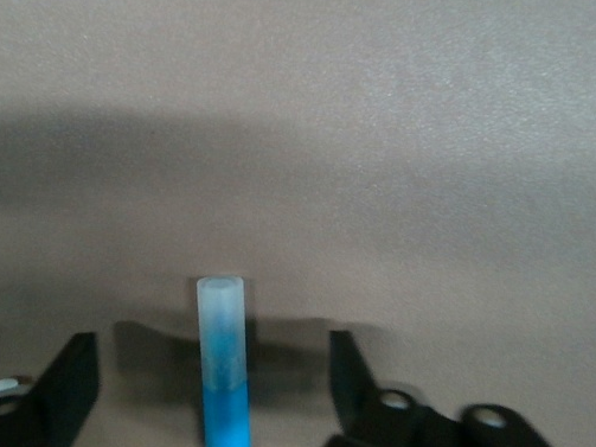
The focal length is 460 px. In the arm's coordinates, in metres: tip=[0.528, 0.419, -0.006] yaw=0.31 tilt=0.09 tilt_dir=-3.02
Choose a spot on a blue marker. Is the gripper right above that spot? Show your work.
Blue marker: at (223, 368)
Where the gripper would land: (213, 345)
Offset right in the picture ≈ 0.006 m
Offset up in the picture ≈ 0.003 m
Picture right, in the arm's axes = (cos(yaw), sin(yaw)) = (cos(0.31), sin(0.31)) = (0.952, 0.305)
Picture up, in the arm's axes = (-sin(yaw), cos(yaw)) = (-0.305, 0.952)
Move = offset right × picture right + offset up × picture up = 0.006 × (0.952, 0.305) + 0.003 × (-0.305, 0.952) = (0.005, 0.005) m
Target = tip + move = (0.528, 0.419) + (0.005, 0.005) = (0.533, 0.424) m
Distance to move = √(0.005² + 0.005²) = 0.007 m
Lined up (within 0.02 m)? 0.007 < 0.02, so yes
